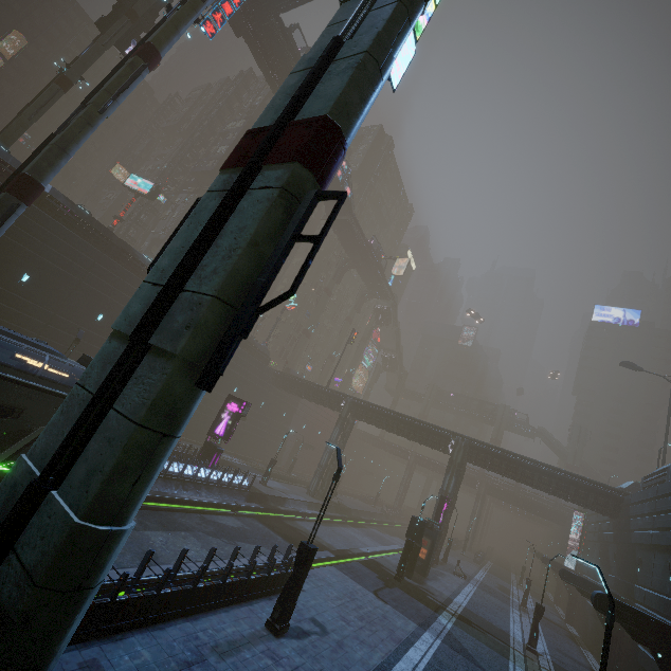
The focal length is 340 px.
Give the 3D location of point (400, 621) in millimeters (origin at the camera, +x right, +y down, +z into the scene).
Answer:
(2957, 13041, 15474)

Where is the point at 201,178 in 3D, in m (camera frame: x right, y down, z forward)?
(-21.13, -24.78, 53.28)

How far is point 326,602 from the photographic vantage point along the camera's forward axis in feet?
45.6

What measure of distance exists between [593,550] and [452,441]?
57.1ft

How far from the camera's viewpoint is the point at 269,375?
47.9 m

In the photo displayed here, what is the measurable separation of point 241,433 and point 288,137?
44677 millimetres

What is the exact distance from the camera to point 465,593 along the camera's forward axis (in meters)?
26.9

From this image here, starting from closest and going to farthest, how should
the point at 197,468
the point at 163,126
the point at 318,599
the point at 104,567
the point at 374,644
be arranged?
the point at 104,567
the point at 374,644
the point at 318,599
the point at 197,468
the point at 163,126

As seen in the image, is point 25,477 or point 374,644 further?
point 374,644

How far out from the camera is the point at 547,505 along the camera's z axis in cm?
5639

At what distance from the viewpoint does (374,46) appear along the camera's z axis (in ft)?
20.6

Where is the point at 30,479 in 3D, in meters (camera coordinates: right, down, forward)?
(-3.92, 1.85, 4.35)

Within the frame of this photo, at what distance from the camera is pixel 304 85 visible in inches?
247

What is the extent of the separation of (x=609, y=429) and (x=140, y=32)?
347 ft

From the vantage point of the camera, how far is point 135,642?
7.54 meters

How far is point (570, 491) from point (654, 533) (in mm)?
9149

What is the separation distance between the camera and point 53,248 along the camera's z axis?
25.6 metres

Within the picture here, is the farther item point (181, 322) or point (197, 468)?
point (197, 468)

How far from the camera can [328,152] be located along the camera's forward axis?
18.4 feet

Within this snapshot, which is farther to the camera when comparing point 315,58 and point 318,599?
point 318,599

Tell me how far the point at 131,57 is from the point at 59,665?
74.9 feet

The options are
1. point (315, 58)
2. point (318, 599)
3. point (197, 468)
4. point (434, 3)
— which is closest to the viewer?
point (315, 58)

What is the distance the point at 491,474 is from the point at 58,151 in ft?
230
